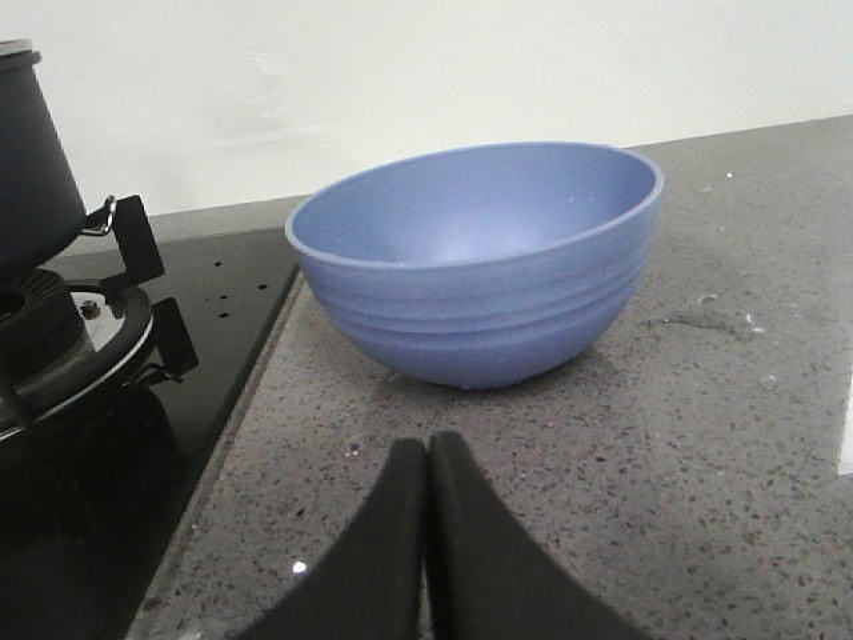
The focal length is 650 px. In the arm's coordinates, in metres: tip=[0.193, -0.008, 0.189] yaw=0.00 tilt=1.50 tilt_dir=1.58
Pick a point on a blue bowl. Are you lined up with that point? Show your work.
Blue bowl: pixel (480, 262)
Spot straight below the gripper: below the picture
Error right in the picture ≈ 0.018 m
Error up in the picture ≈ 0.097 m
Picture right, in the arm's axes = (cos(yaw), sin(yaw)) = (cos(0.00), sin(0.00)) = (1.000, 0.000)
Picture up, in the arm's axes = (-sin(yaw), cos(yaw)) = (0.000, 1.000)
Move = error right × picture right + error up × picture up = 0.018 × (1.000, 0.000) + 0.097 × (0.000, 1.000) = (0.018, 0.097) m
New position = tip + move = (0.193, -0.008) + (0.018, 0.097) = (0.211, 0.089) m
Distance to move = √(0.018² + 0.097²) = 0.099 m
Lined up (within 0.02 m)? 0.099 ≥ 0.02, so no
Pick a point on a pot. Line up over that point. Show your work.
Pot: pixel (31, 167)
Spot straight below the gripper: below the picture
Error right in the picture ≈ -0.161 m
Error up in the picture ≈ 0.189 m
Picture right, in the arm's axes = (cos(yaw), sin(yaw)) = (cos(0.00), sin(0.00)) = (1.000, 0.000)
Picture up, in the arm's axes = (-sin(yaw), cos(yaw)) = (0.000, 1.000)
Move = error right × picture right + error up × picture up = -0.161 × (1.000, 0.000) + 0.189 × (0.000, 1.000) = (-0.161, 0.189) m
New position = tip + move = (0.193, -0.008) + (-0.161, 0.189) = (0.032, 0.181) m
Distance to move = √((-0.161)² + 0.189²) = 0.248 m
Lined up to begin with (within 0.02 m)? 0.248 ≥ 0.02, so no
